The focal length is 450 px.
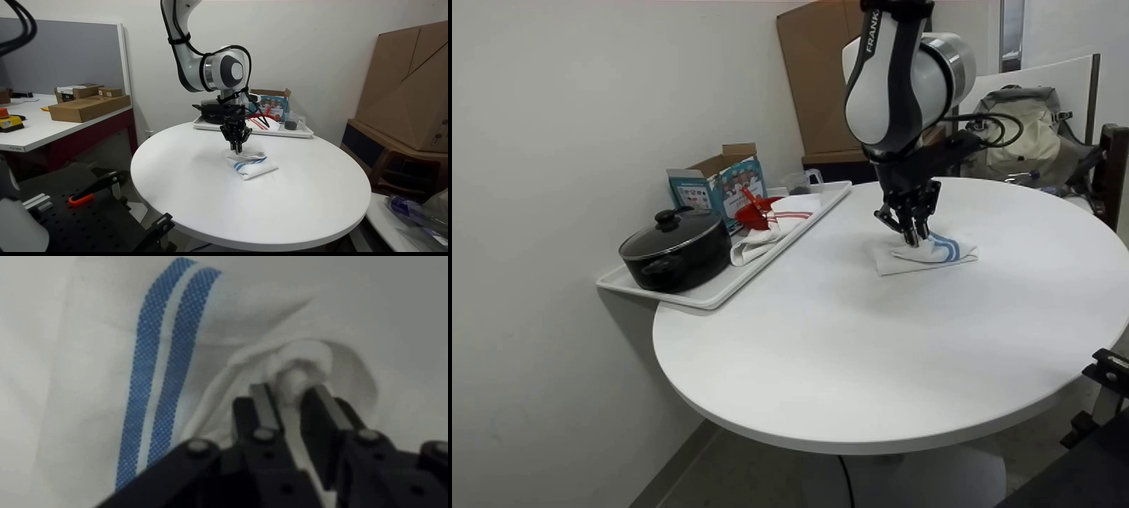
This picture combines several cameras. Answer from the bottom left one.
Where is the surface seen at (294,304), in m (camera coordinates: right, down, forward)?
(0.031, -0.034, 0.199)

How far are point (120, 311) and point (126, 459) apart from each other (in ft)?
0.24

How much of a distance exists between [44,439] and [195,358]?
0.09 m

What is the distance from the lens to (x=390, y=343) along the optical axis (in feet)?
0.69

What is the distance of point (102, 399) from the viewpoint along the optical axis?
213mm

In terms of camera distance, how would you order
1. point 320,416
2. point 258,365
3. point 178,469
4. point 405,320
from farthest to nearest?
point 405,320
point 258,365
point 320,416
point 178,469

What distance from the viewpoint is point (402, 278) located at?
20.0cm

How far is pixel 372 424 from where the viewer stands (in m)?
0.20

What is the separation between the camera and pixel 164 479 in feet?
0.35

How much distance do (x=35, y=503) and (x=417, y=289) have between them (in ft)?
0.72

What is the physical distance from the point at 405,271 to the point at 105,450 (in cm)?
16.2

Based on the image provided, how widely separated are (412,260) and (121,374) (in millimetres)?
138

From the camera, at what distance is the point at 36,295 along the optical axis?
8.90 inches

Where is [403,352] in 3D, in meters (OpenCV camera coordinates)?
(0.082, -0.014, 0.212)

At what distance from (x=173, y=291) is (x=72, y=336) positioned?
0.05 meters

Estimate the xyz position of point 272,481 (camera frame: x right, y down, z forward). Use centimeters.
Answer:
(1.1, 2.2, 10.2)

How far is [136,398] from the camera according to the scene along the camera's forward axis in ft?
0.69

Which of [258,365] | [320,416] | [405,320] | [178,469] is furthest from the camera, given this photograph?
[405,320]

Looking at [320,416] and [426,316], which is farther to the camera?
[426,316]

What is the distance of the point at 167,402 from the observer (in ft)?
0.69

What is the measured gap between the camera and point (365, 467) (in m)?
0.12

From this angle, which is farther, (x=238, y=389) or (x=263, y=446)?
(x=238, y=389)

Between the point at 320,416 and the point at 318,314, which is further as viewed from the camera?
the point at 318,314
